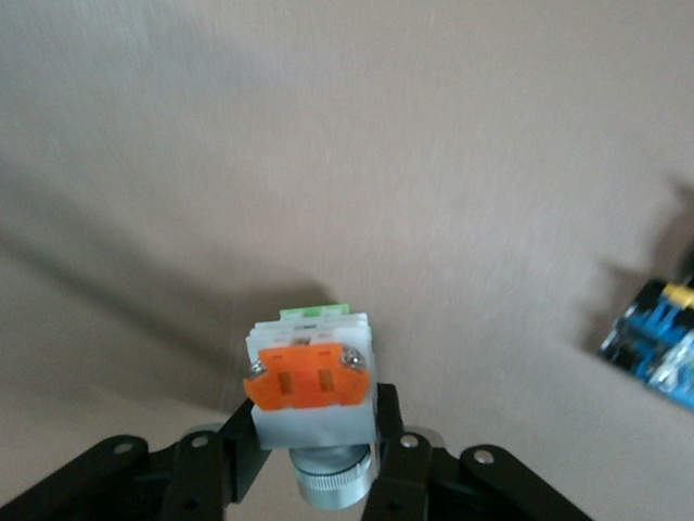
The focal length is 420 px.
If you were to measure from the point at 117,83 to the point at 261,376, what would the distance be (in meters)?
0.102

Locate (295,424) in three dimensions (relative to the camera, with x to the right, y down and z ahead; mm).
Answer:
(-16, 47, 125)

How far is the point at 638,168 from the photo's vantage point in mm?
159

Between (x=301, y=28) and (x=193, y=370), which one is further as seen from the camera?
(x=193, y=370)

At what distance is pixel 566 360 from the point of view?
17.5 centimetres

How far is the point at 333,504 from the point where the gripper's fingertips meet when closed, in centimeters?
3.4

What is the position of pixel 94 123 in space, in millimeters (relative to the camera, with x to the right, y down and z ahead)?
(-81, -45, 133)

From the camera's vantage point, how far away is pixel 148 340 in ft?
0.495

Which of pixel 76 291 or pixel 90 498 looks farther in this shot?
pixel 76 291

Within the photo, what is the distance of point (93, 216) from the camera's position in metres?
0.139

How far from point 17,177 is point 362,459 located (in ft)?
0.467

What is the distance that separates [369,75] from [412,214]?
0.162 ft

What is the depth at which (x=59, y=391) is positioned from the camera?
151 millimetres

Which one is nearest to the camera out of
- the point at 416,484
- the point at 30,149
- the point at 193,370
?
the point at 416,484

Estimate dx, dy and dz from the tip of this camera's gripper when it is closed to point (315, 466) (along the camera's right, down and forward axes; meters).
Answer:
(-0.001, 0.001, -0.033)

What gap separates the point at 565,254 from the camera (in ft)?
0.536

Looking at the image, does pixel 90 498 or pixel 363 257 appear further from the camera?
pixel 363 257

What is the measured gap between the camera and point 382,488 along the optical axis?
0.090 meters

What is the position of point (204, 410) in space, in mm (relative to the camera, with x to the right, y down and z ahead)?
(-56, 56, 160)

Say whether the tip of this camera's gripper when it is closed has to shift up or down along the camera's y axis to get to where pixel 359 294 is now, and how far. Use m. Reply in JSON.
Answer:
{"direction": "up", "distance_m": 0.051}

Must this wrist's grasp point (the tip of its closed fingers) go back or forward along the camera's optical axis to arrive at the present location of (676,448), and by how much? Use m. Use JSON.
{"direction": "forward", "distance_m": 0.028}

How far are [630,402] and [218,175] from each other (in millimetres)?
195

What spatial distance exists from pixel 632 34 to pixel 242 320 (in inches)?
6.80

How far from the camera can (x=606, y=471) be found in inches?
7.51

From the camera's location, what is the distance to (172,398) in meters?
0.157

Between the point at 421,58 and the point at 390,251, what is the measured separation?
6.7 centimetres

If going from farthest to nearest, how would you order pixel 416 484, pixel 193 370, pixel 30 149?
pixel 193 370 > pixel 30 149 > pixel 416 484
